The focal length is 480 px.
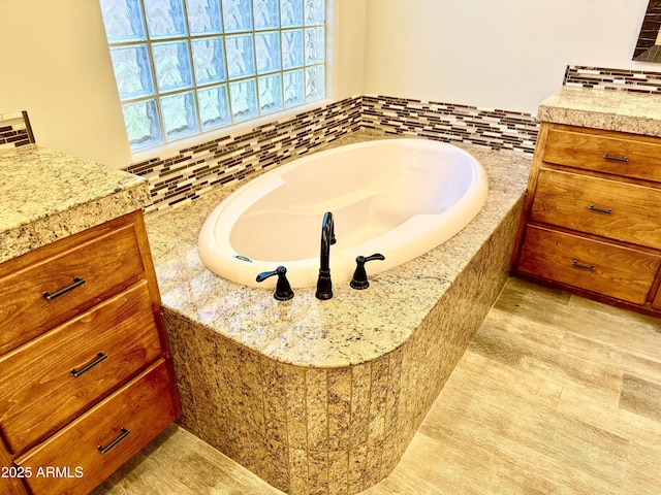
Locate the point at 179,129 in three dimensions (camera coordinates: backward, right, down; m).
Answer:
(-1.98, -0.62, -0.49)

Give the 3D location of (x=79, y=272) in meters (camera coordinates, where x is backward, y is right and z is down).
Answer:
(-1.11, -0.58, 0.06)

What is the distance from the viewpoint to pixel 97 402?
1.26m

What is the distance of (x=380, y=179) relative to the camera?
2.66 metres

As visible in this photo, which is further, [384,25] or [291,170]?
[384,25]

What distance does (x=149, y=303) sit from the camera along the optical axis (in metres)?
1.32

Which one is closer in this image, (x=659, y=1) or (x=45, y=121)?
(x=45, y=121)

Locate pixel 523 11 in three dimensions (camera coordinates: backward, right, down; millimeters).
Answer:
(-2369, 947, -1160)

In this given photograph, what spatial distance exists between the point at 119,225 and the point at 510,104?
2.15 m

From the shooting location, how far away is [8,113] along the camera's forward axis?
1380 mm

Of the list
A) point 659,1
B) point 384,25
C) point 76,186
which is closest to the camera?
point 76,186

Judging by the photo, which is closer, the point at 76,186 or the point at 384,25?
the point at 76,186

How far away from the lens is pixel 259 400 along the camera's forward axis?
4.25ft

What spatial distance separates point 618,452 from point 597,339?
60cm

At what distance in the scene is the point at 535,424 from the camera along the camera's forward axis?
1667mm

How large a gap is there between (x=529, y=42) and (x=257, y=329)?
206 centimetres

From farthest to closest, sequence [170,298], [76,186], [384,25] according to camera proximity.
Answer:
[384,25], [170,298], [76,186]

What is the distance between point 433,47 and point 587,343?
1717 mm

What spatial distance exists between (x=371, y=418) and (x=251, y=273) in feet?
1.79

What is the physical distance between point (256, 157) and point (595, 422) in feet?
5.78

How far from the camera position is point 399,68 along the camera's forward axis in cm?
281

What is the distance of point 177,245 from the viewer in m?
1.72

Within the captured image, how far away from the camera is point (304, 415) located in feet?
4.07
